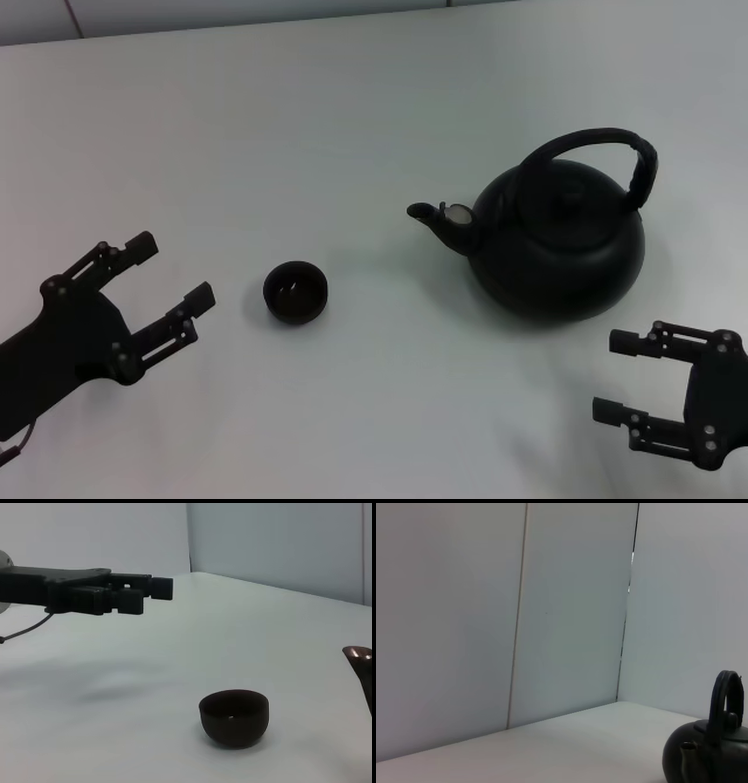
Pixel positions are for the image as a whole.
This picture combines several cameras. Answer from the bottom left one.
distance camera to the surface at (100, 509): 935 mm
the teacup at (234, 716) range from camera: 431 mm
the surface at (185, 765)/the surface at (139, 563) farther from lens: the surface at (139, 563)
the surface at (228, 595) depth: 875 mm
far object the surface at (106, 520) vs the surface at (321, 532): the surface at (106, 520)
